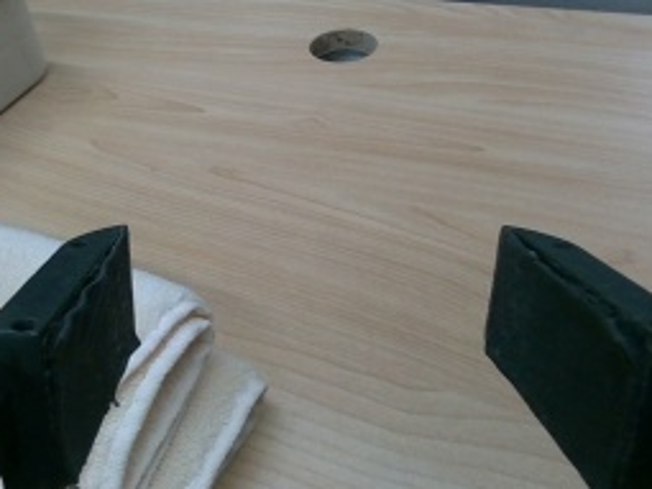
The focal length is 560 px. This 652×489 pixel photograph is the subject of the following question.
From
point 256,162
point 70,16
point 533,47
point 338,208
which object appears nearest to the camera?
point 338,208

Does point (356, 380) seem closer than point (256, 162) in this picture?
Yes

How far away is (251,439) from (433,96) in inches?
9.49

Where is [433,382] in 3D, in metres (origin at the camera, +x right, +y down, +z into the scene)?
(0.040, 0.053, 0.221)

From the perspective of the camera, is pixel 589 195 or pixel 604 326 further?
pixel 589 195

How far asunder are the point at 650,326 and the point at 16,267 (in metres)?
0.198

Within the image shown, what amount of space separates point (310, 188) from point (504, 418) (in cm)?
14.8

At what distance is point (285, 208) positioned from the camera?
29.1 centimetres

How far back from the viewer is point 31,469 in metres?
0.066

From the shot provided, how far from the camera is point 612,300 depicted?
75 mm

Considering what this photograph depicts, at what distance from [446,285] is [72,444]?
0.202 metres

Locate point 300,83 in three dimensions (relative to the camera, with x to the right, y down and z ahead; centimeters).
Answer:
(-1.8, -10.9, 37.4)

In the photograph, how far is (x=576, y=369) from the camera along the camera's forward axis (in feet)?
0.260

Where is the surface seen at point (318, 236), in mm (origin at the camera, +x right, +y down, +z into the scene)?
(-5, -4, 275)

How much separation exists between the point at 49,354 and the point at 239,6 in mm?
460

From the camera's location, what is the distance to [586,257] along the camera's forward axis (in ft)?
0.286

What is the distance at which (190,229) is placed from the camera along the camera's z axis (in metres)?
0.283

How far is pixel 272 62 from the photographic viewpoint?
0.396 meters

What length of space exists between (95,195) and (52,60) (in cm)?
19.1

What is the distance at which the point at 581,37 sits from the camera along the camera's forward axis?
1.290 feet

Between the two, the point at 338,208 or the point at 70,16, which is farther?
the point at 70,16

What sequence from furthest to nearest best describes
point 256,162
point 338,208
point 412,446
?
point 256,162 > point 338,208 > point 412,446

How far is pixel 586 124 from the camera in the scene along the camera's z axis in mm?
327
